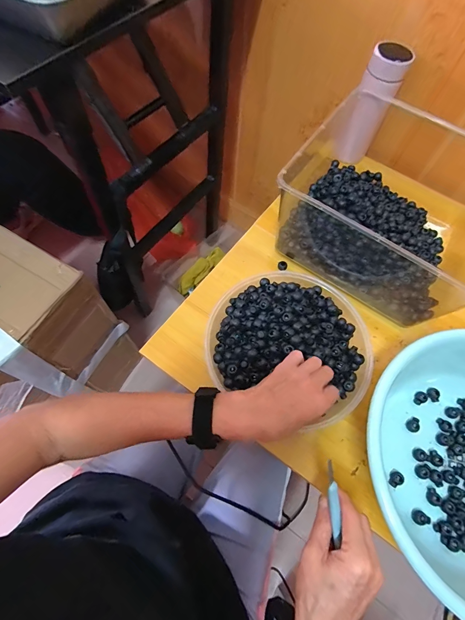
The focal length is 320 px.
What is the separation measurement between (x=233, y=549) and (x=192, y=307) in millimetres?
341

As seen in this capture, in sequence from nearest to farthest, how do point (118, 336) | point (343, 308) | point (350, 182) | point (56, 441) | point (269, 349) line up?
point (56, 441) < point (269, 349) < point (343, 308) < point (350, 182) < point (118, 336)

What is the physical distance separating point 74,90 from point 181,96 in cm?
55.6

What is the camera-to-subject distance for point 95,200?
0.585 meters

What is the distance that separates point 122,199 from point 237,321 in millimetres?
327

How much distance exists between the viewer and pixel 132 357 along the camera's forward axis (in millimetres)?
855

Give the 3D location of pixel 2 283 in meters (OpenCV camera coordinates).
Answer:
(-0.368, -0.042, 0.516)

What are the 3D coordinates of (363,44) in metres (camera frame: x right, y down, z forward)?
(0.229, -0.464, 0.563)

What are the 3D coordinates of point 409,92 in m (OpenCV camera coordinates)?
(0.310, -0.382, 0.565)

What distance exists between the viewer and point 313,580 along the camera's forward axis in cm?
28.7

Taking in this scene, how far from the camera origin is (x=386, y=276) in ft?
1.688

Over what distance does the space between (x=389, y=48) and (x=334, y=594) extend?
2.351 ft

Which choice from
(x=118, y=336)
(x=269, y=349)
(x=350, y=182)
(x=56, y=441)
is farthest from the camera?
(x=118, y=336)

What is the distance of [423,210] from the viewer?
604 mm

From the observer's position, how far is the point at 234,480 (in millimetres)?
468

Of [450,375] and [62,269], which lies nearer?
[450,375]

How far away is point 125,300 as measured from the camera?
2.836 feet

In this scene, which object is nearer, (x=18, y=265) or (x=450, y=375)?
(x=450, y=375)

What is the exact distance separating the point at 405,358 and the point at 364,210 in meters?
0.277

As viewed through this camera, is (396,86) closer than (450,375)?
No

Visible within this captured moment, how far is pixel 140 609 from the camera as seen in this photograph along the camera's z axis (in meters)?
0.299

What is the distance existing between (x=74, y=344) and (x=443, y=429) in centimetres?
62.1

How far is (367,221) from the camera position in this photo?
53.2 cm
